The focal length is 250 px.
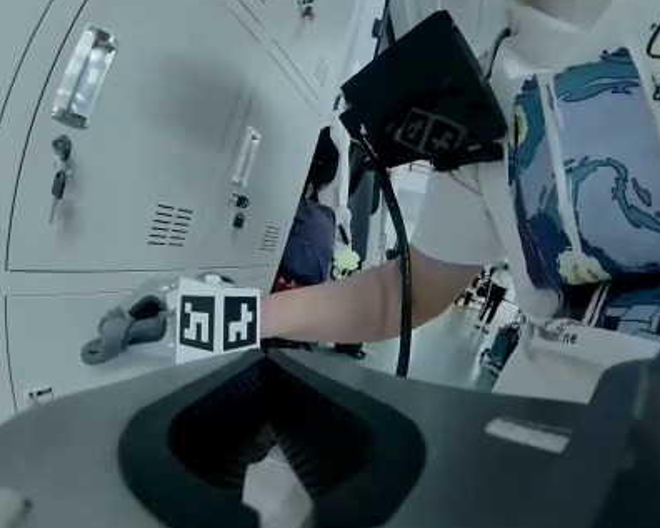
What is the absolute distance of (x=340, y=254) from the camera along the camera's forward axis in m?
1.103

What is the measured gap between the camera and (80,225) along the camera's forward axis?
0.598 ft

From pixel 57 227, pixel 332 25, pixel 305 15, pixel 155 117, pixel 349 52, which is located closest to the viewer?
pixel 57 227

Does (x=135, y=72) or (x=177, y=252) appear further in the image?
(x=177, y=252)

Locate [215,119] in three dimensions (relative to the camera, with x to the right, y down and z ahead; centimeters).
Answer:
(-15.7, -21.1, 29.9)

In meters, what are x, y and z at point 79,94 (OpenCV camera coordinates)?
(-0.227, -0.158, 0.126)

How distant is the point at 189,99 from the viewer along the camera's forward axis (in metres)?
0.246

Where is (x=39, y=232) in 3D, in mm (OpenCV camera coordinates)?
(-279, -22, 142)

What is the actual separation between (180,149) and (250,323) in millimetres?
241

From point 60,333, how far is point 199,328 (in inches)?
7.84

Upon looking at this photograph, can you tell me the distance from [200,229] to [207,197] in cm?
5.2

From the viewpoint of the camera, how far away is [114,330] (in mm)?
222

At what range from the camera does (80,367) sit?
0.746 ft

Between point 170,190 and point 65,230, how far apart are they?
5.63 inches

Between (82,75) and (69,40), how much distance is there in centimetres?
3.8

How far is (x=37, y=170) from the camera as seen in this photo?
121 mm

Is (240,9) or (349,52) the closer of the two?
(240,9)

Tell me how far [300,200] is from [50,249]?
100.6cm

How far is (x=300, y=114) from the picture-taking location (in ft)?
1.627

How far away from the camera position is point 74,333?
0.210 m

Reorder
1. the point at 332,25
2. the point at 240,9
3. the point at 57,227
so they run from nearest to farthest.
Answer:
the point at 57,227, the point at 240,9, the point at 332,25

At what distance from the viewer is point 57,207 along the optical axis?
0.152 meters

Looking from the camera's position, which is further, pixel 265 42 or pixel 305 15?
pixel 305 15
